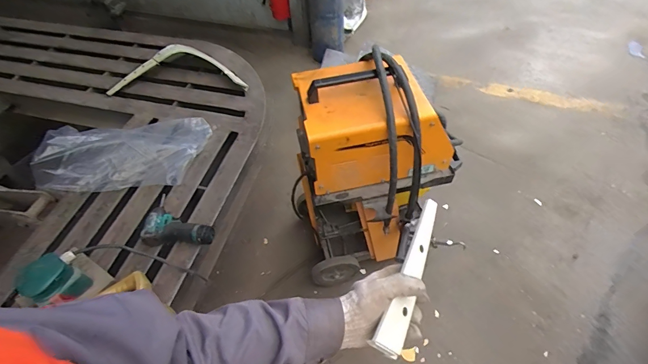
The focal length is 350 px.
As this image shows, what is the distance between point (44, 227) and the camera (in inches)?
45.67

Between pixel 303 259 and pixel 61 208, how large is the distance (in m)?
0.939

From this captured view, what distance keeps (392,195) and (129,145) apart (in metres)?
0.860

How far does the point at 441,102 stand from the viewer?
209.3 cm

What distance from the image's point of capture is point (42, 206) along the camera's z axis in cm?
122.0

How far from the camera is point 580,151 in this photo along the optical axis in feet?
6.210

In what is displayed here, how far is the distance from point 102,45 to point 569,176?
235.5 cm

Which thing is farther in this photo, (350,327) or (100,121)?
(100,121)

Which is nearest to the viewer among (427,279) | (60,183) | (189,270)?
(189,270)

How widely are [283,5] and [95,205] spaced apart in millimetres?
1733

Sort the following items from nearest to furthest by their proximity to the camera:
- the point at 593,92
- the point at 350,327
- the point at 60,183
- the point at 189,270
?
the point at 350,327
the point at 189,270
the point at 60,183
the point at 593,92

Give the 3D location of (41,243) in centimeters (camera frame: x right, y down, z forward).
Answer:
(-89.2, 19.4, 111.6)

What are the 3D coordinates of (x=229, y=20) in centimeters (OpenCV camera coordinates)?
(-64.7, -110.6, 242.5)

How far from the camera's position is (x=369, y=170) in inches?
39.97

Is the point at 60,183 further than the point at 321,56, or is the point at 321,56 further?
the point at 321,56

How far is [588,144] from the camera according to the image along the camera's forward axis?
75.46 inches

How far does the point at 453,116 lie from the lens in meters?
1.989

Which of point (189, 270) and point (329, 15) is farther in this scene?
point (329, 15)

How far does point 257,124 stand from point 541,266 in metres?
1.320

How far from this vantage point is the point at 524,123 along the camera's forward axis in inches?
80.14

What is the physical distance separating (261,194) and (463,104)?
4.347 feet

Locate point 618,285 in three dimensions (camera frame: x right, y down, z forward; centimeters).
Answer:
(119.4, 42.0, 143.7)

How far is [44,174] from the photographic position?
42.72 inches
